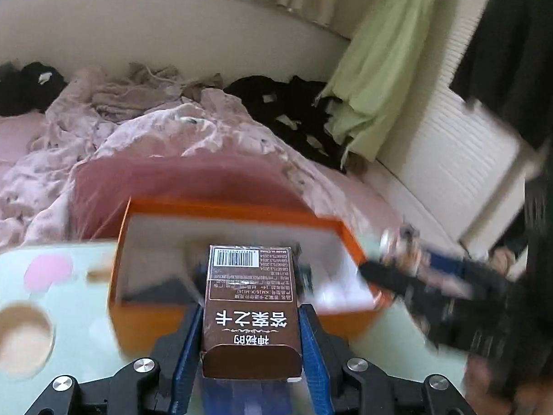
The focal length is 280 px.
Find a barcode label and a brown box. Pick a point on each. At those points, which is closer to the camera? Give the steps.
Barcode label: pixel (225, 257), depth ~ 12.9 cm
Brown box: pixel (250, 314), depth ~ 10.9 cm
Comparison: 10.9 < 12.9
Answer: brown box
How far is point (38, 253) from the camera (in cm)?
24.7
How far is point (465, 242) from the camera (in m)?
0.762
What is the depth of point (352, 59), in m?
0.908
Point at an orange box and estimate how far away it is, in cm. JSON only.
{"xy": [157, 226], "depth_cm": 27.0}
